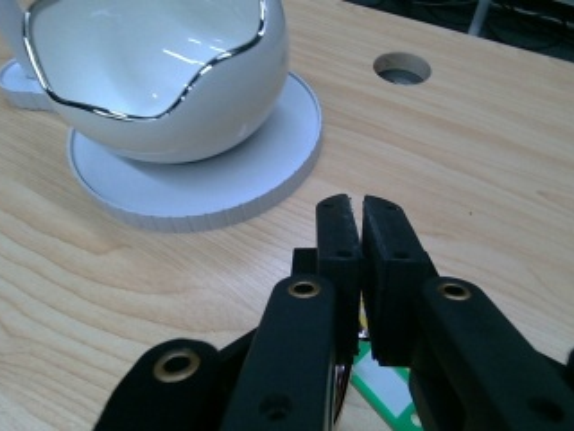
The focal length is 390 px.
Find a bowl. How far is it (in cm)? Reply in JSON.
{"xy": [162, 72], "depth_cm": 26.3}
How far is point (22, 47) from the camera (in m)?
0.277
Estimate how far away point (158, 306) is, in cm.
20.1
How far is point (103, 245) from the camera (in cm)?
22.2
